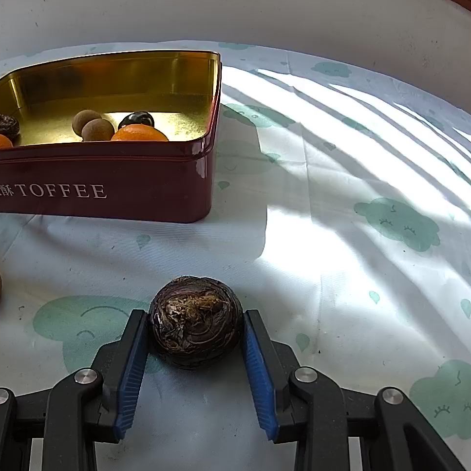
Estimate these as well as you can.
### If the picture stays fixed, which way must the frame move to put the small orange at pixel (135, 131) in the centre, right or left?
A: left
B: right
A: left

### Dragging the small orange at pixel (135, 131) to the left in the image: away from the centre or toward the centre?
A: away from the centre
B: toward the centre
A: away from the centre

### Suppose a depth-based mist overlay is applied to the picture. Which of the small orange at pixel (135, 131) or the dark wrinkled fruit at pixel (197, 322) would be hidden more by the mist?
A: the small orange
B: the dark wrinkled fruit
A: the small orange

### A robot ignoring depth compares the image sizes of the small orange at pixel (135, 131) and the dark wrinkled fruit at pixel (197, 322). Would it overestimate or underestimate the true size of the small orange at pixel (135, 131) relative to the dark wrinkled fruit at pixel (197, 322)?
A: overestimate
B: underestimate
B: underestimate

